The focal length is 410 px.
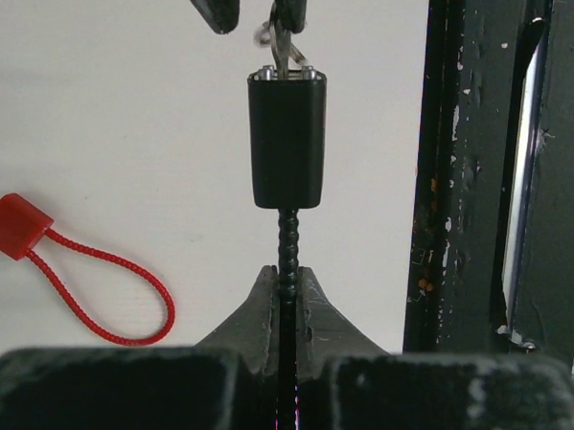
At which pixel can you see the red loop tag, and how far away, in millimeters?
(14, 226), 271 millimeters

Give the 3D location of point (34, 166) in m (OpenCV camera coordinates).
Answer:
(-0.169, -0.033, 0.279)

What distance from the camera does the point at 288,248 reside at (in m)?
0.11

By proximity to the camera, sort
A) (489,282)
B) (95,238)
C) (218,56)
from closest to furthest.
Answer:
1. (218,56)
2. (95,238)
3. (489,282)

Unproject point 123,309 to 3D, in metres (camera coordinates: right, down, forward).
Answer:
(-0.120, 0.070, 0.304)

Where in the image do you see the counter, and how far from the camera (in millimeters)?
(80,105), 273 millimeters

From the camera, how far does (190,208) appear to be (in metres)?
0.29

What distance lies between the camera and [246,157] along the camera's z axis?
28.6cm

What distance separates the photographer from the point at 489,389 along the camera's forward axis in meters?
0.03

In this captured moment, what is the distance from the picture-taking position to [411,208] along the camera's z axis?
302mm

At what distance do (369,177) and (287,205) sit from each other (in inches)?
7.98

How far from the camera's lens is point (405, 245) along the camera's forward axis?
1.009 feet

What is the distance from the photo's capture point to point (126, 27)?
0.868ft

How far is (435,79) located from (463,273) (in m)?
0.14

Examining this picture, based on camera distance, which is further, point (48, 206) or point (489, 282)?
point (489, 282)

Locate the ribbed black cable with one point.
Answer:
[288,241]

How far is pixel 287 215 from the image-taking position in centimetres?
10.6

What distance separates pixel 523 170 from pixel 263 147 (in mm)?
267

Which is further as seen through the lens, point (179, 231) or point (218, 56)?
point (179, 231)

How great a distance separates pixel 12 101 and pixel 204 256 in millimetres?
159
